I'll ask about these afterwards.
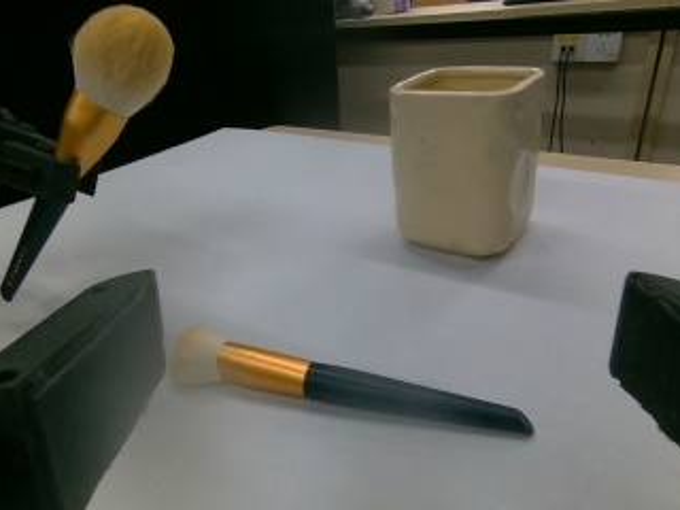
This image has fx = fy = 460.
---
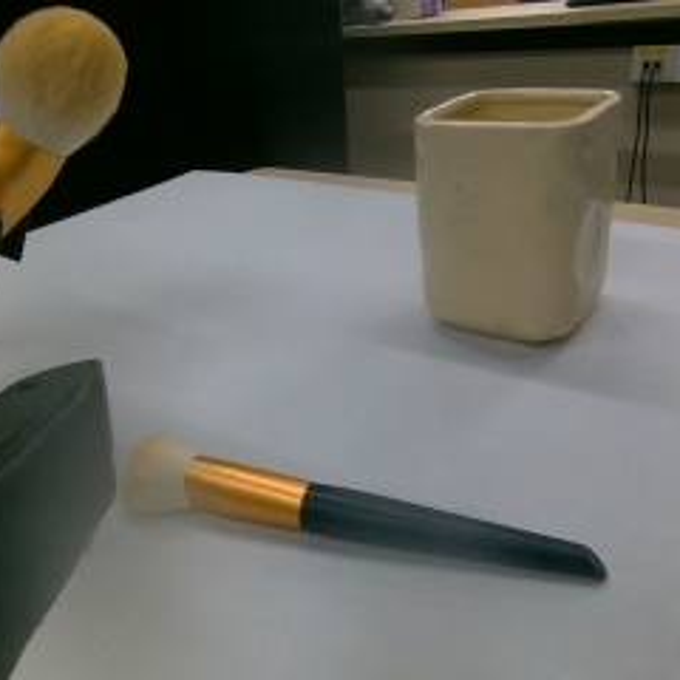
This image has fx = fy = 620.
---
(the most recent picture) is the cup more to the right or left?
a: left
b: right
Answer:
b: right
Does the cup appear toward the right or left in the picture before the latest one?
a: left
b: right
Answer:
b: right
